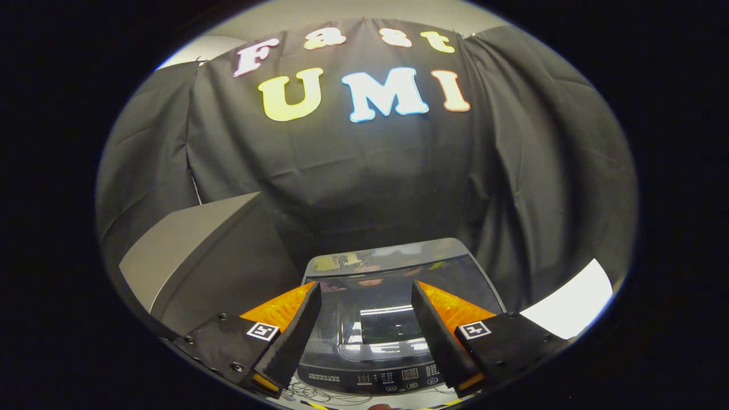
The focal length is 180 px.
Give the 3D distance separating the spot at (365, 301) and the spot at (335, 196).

61.2 cm.

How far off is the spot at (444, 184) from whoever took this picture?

86.0 cm.

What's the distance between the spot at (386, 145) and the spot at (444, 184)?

36.0 cm.

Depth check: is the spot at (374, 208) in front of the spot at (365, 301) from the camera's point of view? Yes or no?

No.

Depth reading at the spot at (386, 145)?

77.1 cm.

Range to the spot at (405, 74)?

62.9 cm.

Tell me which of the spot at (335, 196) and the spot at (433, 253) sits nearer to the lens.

The spot at (433, 253).

